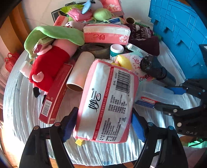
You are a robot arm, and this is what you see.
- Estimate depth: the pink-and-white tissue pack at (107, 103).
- Approx. 9.4 centimeters
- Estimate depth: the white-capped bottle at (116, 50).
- Approx. 18.0 centimeters
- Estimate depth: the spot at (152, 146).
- Approx. 4.4 centimeters
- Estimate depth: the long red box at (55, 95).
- Approx. 14.3 centimeters
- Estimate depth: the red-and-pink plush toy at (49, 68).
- Approx. 14.3 centimeters
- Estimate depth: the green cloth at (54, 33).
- Approx. 10.7 centimeters
